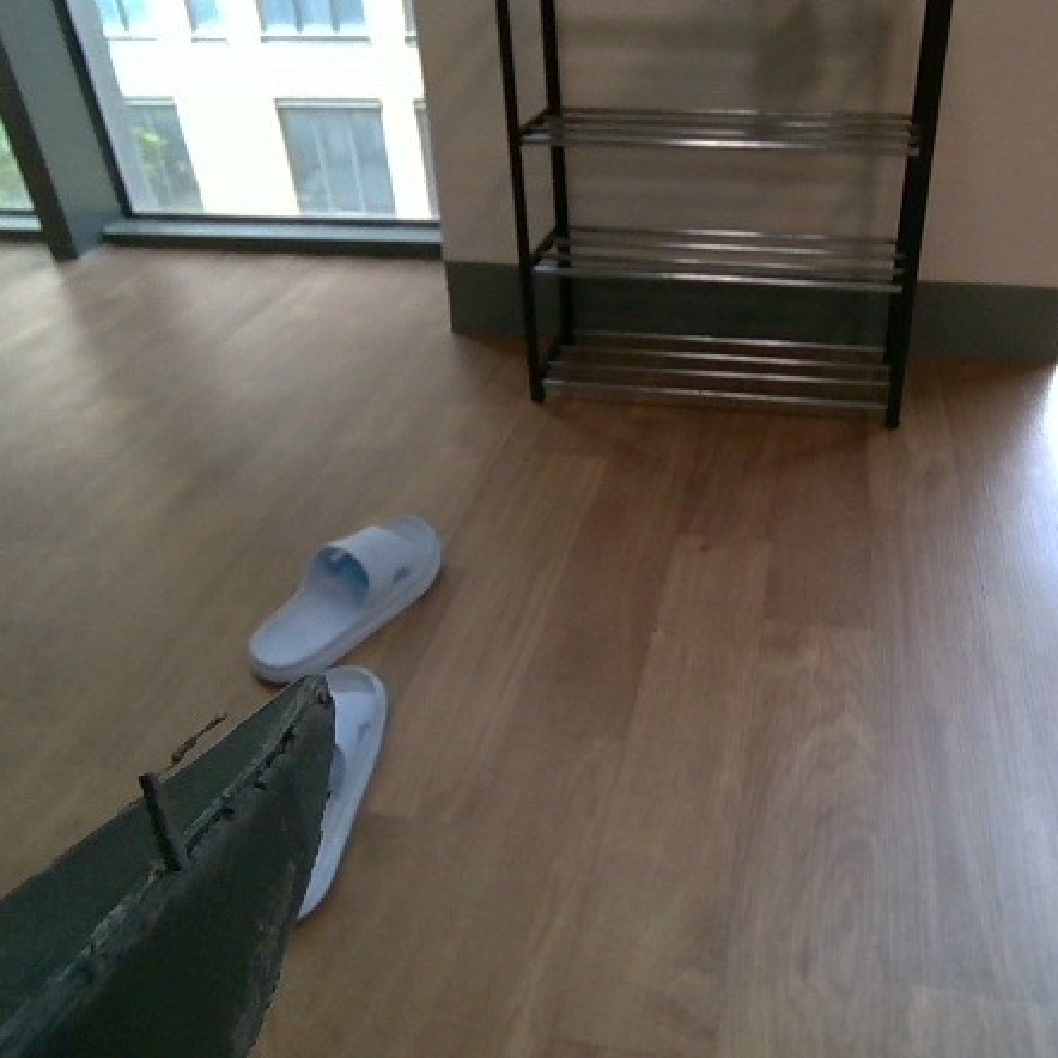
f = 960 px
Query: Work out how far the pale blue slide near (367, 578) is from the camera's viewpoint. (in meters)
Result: 0.915 meters
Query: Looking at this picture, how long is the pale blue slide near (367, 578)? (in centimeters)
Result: 22.2 centimeters
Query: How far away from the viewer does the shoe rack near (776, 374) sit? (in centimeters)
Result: 137.9 centimeters
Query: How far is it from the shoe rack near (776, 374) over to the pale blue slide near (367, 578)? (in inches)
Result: 27.4 inches
